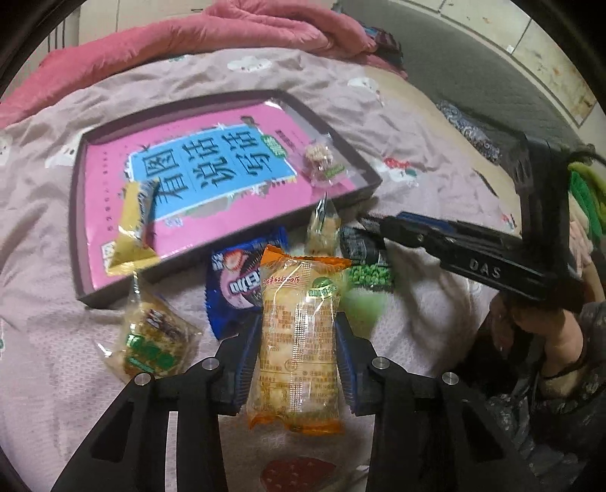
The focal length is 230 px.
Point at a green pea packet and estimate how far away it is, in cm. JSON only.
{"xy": [369, 273], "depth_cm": 20.1}
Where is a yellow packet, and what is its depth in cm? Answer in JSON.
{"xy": [132, 231], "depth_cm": 12.8}
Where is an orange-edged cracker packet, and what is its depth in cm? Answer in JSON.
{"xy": [299, 341], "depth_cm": 10.4}
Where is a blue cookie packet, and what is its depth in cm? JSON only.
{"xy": [236, 288], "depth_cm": 14.9}
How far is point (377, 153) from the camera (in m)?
0.330
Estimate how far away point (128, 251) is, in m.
0.127
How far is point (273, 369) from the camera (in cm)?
9.8
